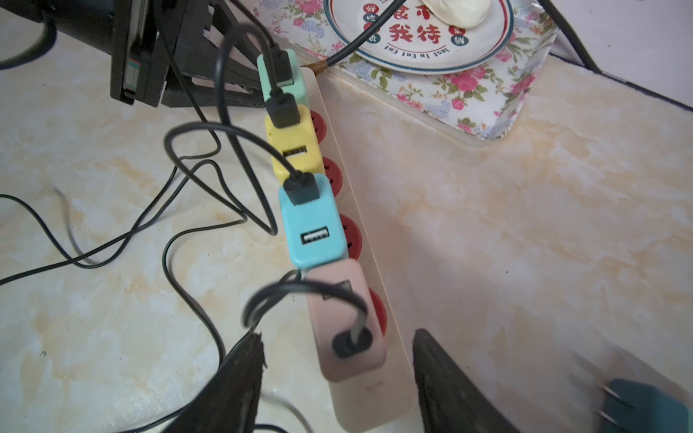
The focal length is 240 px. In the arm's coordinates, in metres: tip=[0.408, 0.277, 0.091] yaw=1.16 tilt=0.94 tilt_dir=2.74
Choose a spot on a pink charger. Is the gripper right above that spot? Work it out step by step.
Pink charger: pixel (333, 314)
Where the gripper would land: (339, 346)
Offset right in the image ≈ -0.003 m
Offset up in the image ≈ 0.011 m
Image right, in the arm's axes = (cos(yaw), sin(yaw)) = (cos(1.16), sin(1.16)) = (0.399, 0.917)
Image up, in the arm's axes = (-sin(yaw), cos(yaw)) = (-0.917, 0.399)
Move = offset right × image right + offset up × image up = -0.003 × (0.399, 0.917) + 0.011 × (-0.917, 0.399) = (-0.011, 0.002) m
Goal = tip + move = (0.408, 0.277) + (-0.011, 0.002) = (0.397, 0.279) m
Distance to move = √((-0.011)² + 0.002²) = 0.011 m
Lined up (within 0.02 m)? 0.011 < 0.02, so yes
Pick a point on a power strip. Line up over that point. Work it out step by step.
Power strip: pixel (374, 397)
Where the gripper would land: (339, 346)
Offset right in the image ≈ 0.018 m
Offset up in the image ≈ -0.022 m
Image right, in the arm's axes = (cos(yaw), sin(yaw)) = (cos(1.16), sin(1.16)) = (0.399, 0.917)
Image up, in the arm's axes = (-sin(yaw), cos(yaw)) = (-0.917, 0.399)
Move = offset right × image right + offset up × image up = 0.018 × (0.399, 0.917) + (-0.022) × (-0.917, 0.399) = (0.027, 0.008) m
Goal = tip + move = (0.408, 0.277) + (0.027, 0.008) = (0.435, 0.285) m
Distance to move = √(0.027² + 0.008²) = 0.028 m
Lined up before the move (within 0.02 m)? 0.028 ≥ 0.02, so no
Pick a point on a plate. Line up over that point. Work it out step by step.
Plate: pixel (415, 46)
Where the gripper would land: (339, 346)
Offset right in the image ≈ 0.080 m
Offset up in the image ≈ 0.272 m
Image right, in the arm's axes = (cos(yaw), sin(yaw)) = (cos(1.16), sin(1.16)) = (0.399, 0.917)
Image up, in the arm's axes = (-sin(yaw), cos(yaw)) = (-0.917, 0.399)
Move = offset right × image right + offset up × image up = 0.080 × (0.399, 0.917) + 0.272 × (-0.917, 0.399) = (-0.218, 0.182) m
Goal = tip + move = (0.408, 0.277) + (-0.218, 0.182) = (0.190, 0.459) m
Distance to move = √((-0.218)² + 0.182²) = 0.284 m
Lined up before the move (within 0.02 m)? 0.284 ≥ 0.02, so no
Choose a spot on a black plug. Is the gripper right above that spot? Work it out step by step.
Black plug: pixel (301, 188)
Where the gripper would land: (339, 346)
Offset right in the image ≈ -0.017 m
Offset up in the image ≈ 0.057 m
Image right, in the arm's axes = (cos(yaw), sin(yaw)) = (cos(1.16), sin(1.16)) = (0.399, 0.917)
Image up, in the arm's axes = (-sin(yaw), cos(yaw)) = (-0.917, 0.399)
Move = offset right × image right + offset up × image up = -0.017 × (0.399, 0.917) + 0.057 × (-0.917, 0.399) = (-0.059, 0.007) m
Goal = tip + move = (0.408, 0.277) + (-0.059, 0.007) = (0.349, 0.284) m
Distance to move = √((-0.059)² + 0.007²) = 0.059 m
Lined up (within 0.02 m)? 0.059 ≥ 0.02, so no
